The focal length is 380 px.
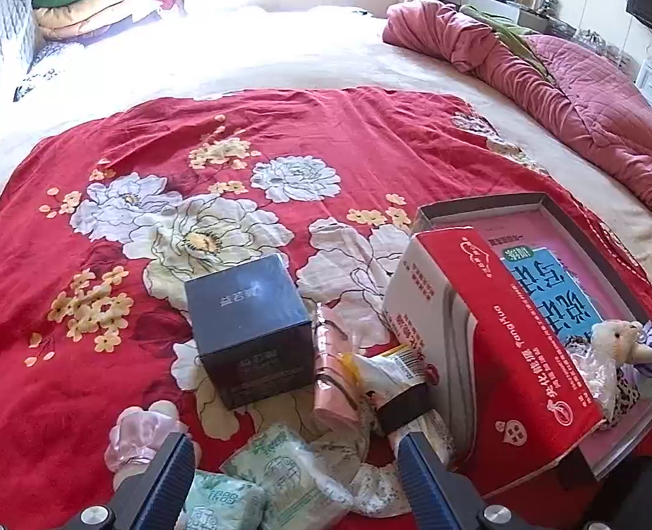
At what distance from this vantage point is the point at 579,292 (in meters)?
0.371

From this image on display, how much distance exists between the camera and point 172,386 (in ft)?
0.854

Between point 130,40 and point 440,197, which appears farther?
point 130,40

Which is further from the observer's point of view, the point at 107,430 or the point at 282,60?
the point at 282,60

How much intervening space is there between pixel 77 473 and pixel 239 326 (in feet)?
0.547

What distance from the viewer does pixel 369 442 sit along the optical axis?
0.797 feet

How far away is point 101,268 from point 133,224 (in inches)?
2.95

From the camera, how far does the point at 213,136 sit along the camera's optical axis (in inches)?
20.41

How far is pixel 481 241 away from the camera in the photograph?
0.278 meters

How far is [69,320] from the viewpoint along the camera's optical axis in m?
0.289

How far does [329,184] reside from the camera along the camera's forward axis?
0.455 meters

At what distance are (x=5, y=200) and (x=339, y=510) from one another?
58.1cm

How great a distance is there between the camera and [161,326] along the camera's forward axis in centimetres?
29.9

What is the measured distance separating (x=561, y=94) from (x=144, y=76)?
1018 mm

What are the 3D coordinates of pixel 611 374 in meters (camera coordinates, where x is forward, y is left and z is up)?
(0.229, -0.229, -0.072)

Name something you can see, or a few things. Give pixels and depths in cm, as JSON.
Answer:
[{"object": "pink scrunchie", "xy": [136, 439], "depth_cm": 20.0}, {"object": "small plush toy", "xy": [617, 340], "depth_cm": 27.1}, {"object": "pink pouch", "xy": [334, 384], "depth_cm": 22.4}, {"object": "red floral blanket", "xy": [56, 402], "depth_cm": 22.9}, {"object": "dark cube box", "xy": [250, 322], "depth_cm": 23.4}, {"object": "white wrapped packet", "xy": [389, 371], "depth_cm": 24.2}]

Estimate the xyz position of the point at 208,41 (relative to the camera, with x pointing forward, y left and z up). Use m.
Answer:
(1.026, 0.349, 0.740)

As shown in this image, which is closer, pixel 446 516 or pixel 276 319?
pixel 446 516
